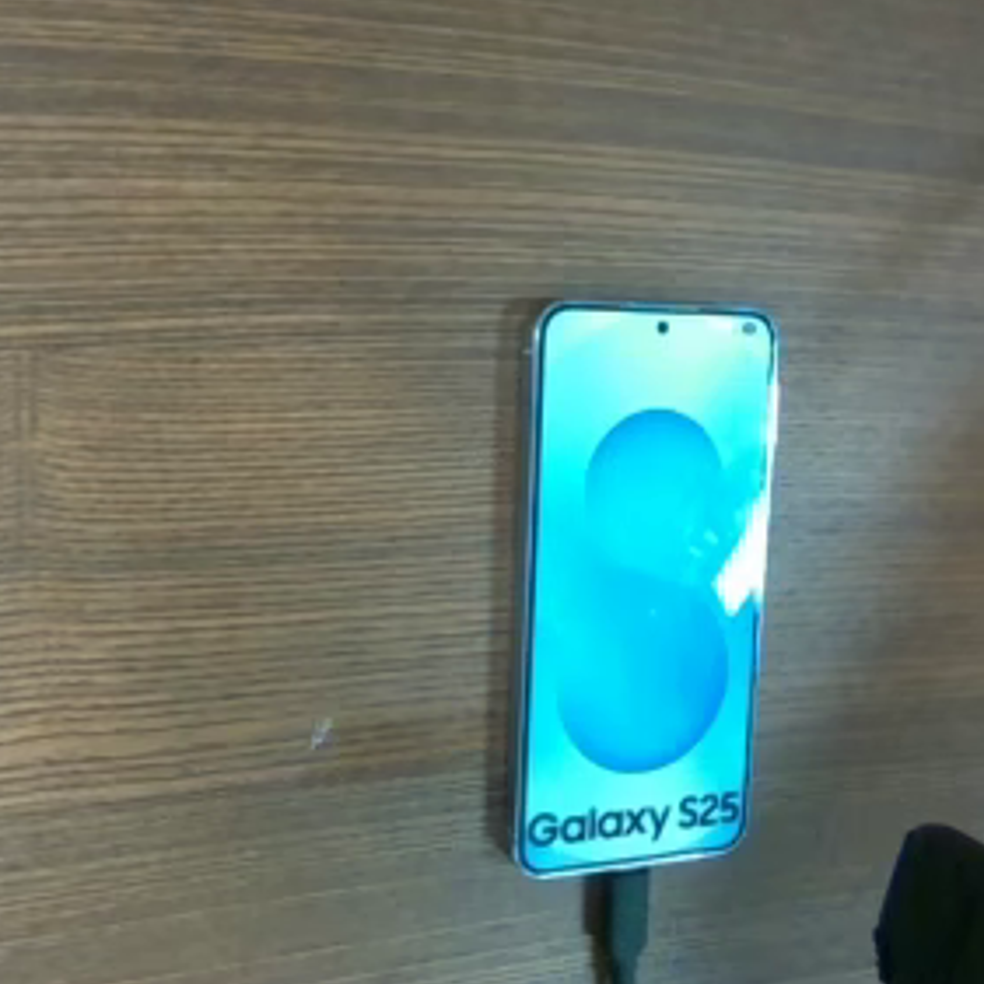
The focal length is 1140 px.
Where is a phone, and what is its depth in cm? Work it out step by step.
Position in the image: (646, 453)
Endpoints: (636, 866), (653, 306)
Size in the image = √((653 - 636)² + (866 - 306)²) = 560 px
Physical size ≈ 14.6 cm
Depth = focal length × physical size / size in the image = 1140 × 14.6 / 560 = 29.7 cm
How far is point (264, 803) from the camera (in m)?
0.274
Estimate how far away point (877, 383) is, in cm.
32.2
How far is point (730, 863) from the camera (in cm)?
32.2
